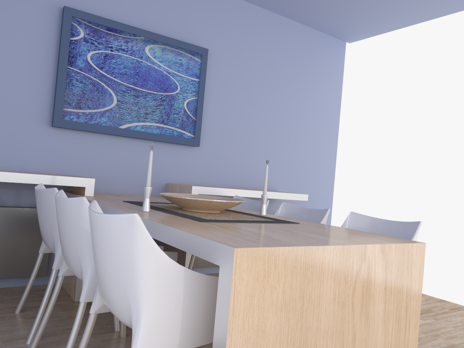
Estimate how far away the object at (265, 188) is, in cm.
246.3
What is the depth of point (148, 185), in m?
2.011
